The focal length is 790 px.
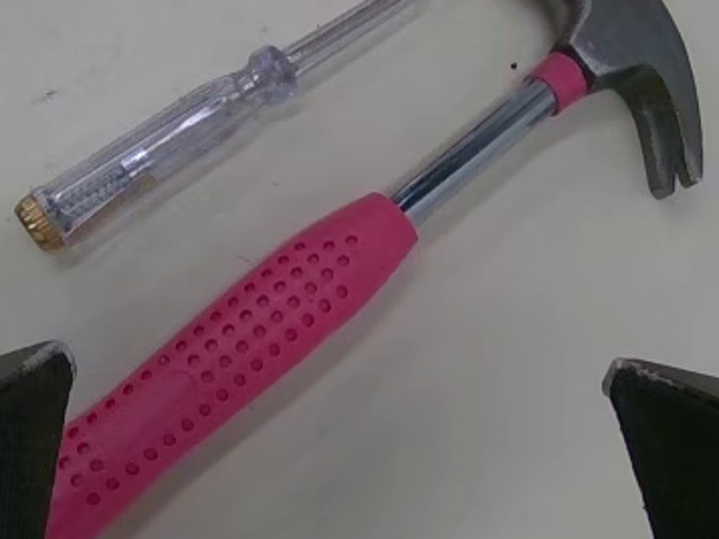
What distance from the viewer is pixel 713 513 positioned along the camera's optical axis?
0.264 feet

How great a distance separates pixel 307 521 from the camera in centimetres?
17.0

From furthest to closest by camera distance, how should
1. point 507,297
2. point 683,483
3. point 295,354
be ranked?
point 507,297, point 295,354, point 683,483

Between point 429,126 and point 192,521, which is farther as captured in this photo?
point 429,126

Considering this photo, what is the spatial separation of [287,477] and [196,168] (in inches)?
2.86

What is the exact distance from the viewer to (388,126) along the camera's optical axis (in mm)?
188

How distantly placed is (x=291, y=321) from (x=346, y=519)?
46 millimetres

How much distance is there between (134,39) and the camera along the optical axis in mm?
182

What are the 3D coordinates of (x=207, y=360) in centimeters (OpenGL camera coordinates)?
(-3.1, -1.9, -15.8)

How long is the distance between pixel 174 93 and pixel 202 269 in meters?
0.042

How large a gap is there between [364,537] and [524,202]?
0.282 ft

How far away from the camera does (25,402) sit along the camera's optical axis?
80 mm

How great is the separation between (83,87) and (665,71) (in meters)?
0.130

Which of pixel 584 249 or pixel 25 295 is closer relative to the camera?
pixel 25 295

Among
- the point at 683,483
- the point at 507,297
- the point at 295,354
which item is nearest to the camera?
the point at 683,483

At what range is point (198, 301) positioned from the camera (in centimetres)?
17.4

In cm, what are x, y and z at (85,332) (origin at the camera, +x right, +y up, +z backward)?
(-6.1, -1.4, -16.9)

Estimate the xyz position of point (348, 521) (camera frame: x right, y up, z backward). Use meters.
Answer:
(-0.003, -0.056, -0.170)

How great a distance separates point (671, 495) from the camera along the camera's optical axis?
89mm

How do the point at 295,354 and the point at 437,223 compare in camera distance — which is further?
the point at 437,223

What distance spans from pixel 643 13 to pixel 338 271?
90 mm

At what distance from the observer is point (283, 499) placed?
0.559 feet

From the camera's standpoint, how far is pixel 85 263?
0.563ft
